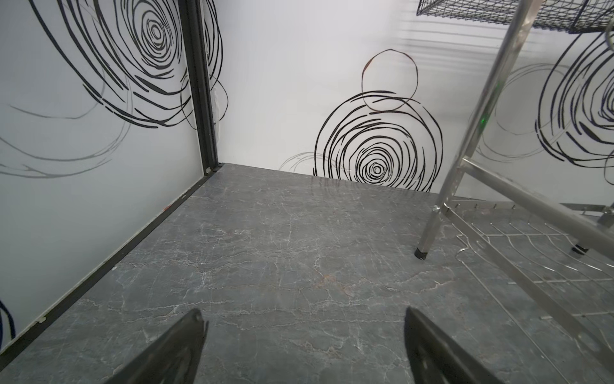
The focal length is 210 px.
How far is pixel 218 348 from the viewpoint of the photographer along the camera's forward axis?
0.200 metres

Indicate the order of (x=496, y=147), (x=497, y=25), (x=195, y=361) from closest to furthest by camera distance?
(x=195, y=361) → (x=497, y=25) → (x=496, y=147)

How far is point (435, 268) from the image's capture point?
31.0cm

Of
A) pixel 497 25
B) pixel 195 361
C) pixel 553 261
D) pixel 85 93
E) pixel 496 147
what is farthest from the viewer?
pixel 496 147

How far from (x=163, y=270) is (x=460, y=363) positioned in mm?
302

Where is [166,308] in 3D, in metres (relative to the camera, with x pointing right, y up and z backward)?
(-0.146, -0.112, -0.226)

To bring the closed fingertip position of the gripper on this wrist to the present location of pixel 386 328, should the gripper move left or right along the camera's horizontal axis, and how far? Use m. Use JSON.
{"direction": "right", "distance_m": 0.089}

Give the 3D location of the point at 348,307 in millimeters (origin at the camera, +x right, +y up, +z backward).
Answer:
(49, -121, -246)

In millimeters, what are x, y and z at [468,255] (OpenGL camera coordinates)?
(261, -90, -342)

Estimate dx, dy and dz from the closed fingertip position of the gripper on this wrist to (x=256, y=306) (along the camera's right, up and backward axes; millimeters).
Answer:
(-53, -64, -144)

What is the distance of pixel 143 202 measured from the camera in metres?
0.380

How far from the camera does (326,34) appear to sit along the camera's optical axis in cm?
44.2

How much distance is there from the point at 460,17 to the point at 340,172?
0.360m

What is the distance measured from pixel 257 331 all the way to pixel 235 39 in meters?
0.525

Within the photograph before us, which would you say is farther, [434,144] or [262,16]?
[434,144]

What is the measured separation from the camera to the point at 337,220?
38.2cm

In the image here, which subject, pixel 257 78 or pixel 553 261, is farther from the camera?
pixel 257 78

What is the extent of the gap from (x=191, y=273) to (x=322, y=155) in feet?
1.278

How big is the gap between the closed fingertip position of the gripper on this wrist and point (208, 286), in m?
0.200

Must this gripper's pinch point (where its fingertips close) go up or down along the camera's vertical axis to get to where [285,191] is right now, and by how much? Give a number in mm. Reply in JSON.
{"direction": "up", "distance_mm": 57}

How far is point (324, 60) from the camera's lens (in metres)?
0.465

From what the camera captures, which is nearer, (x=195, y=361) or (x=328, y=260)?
(x=195, y=361)

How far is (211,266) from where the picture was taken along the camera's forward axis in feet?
0.903

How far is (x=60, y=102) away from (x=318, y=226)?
1.183 ft

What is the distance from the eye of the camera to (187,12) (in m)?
0.427

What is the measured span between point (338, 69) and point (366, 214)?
30.1 cm

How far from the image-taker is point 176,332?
0.076m
